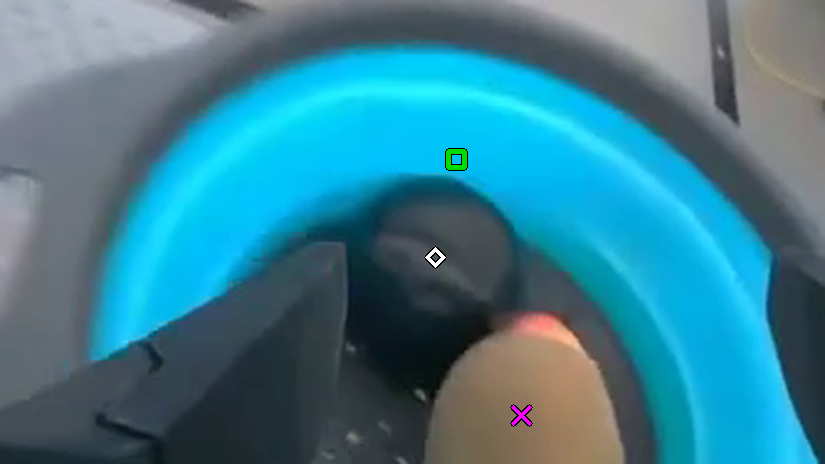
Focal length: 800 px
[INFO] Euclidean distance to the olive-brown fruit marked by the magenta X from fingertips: 104 mm
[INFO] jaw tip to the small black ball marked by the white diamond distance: 126 mm
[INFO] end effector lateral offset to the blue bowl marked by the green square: left: 24 mm
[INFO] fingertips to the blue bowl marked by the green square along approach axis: 135 mm
